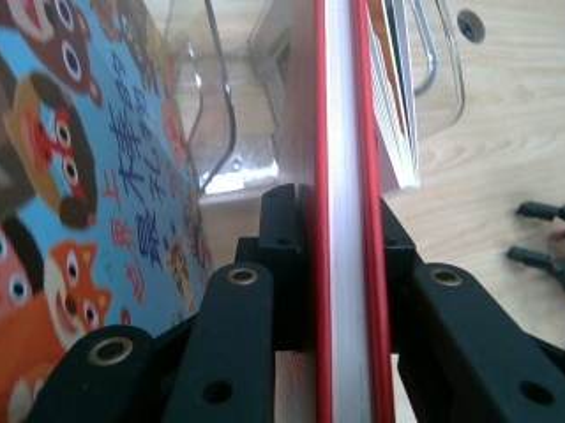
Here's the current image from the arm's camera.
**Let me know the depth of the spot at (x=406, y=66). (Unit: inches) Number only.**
10.1

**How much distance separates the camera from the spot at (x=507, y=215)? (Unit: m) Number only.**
0.464

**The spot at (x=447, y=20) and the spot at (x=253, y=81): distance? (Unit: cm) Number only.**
17.3

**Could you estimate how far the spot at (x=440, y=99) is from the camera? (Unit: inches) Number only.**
17.9

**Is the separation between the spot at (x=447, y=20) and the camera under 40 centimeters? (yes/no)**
yes

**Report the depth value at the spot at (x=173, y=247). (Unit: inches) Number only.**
8.1

